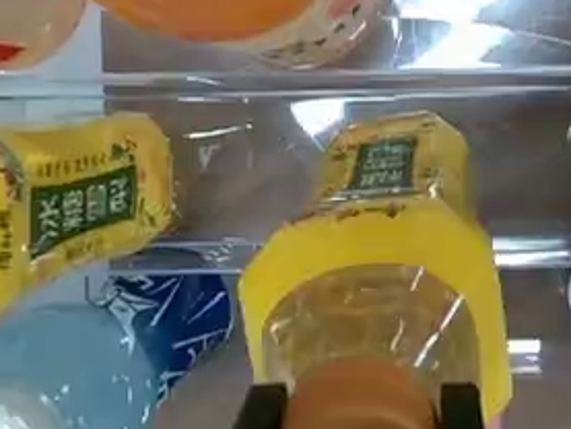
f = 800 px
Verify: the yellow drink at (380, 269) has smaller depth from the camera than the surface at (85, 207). Yes.
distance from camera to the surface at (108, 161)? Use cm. 30.1cm or so.
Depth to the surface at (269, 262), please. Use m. Roughly 0.185m from the viewpoint.
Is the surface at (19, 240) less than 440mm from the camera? Yes.
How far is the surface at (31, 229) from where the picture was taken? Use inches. The depth is 9.5in.
